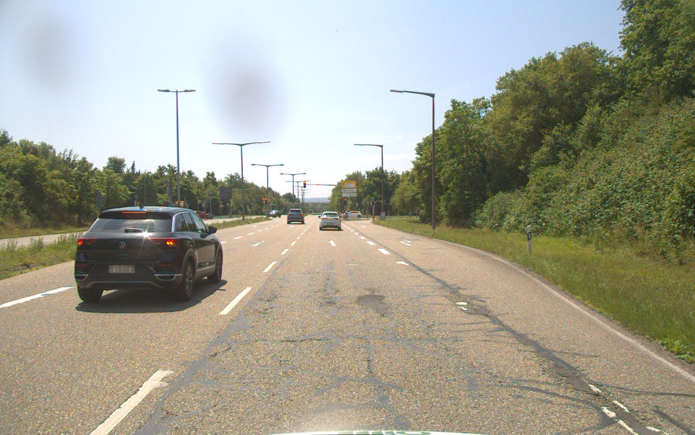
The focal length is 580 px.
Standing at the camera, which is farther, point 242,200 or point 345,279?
point 242,200

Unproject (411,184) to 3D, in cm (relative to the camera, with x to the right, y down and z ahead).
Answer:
(639, -308, 6458)

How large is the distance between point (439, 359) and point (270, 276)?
7.76 metres

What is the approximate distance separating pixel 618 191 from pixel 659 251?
5.46 m

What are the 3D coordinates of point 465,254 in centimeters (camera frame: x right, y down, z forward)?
(383, 131, 1987)

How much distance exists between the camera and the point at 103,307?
898cm

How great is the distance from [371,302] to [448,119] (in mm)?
42562

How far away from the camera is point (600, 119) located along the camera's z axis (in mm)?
32783

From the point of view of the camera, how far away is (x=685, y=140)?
15900 mm

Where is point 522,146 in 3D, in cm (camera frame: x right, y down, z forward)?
(1155, -438, 3975)

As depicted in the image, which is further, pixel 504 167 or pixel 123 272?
pixel 504 167

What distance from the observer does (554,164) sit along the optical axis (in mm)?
32066

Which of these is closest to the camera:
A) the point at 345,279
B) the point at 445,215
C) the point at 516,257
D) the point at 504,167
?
the point at 345,279

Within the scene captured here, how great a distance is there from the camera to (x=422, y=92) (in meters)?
38.3

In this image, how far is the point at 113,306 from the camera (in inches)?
358

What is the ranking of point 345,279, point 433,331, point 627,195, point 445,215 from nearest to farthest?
point 433,331 < point 345,279 < point 627,195 < point 445,215

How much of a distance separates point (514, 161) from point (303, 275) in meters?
31.1

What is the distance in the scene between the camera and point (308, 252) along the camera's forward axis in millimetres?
20847

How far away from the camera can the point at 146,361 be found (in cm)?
590

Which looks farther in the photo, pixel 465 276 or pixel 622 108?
pixel 622 108

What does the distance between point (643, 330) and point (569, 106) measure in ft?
107

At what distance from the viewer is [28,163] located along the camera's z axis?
165 feet

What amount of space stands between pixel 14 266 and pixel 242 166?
54800mm
